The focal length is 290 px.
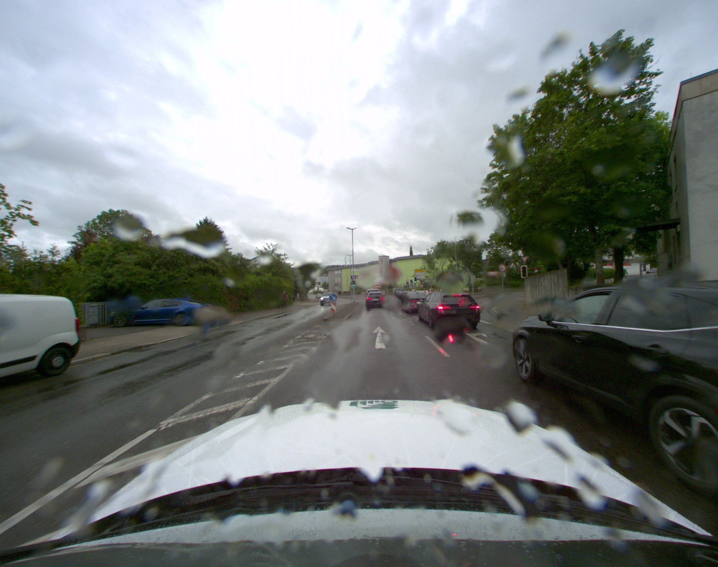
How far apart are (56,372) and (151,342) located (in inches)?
162

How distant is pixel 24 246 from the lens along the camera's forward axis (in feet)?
30.8

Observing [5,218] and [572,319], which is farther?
[5,218]

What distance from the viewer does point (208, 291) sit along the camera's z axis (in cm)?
1858

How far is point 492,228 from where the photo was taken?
70.2 feet

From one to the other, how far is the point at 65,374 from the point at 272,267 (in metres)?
33.9

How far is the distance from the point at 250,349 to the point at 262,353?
2.68ft

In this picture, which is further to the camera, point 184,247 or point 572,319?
point 184,247

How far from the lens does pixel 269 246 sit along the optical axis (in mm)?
58013

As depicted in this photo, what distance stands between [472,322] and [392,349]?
5.08m

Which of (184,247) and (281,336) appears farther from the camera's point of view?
(184,247)

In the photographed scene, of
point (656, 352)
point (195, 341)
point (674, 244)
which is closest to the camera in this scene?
point (656, 352)

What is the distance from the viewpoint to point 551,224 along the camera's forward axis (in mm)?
14236

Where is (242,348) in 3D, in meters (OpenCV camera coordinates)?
(-3.30, 1.83, 8.48)

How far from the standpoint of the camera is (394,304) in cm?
2992

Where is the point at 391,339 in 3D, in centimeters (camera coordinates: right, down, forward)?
(100, 167, 884)

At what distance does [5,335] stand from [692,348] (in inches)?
382

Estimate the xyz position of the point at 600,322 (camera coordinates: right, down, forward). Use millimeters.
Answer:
(2726, 436, 3200)

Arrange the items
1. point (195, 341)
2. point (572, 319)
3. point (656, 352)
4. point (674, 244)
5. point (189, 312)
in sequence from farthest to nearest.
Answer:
1. point (674, 244)
2. point (189, 312)
3. point (195, 341)
4. point (572, 319)
5. point (656, 352)

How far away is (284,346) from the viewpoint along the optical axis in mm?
8362

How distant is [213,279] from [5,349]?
13487 millimetres

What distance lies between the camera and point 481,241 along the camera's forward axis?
212 ft

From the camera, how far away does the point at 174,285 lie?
57.5ft
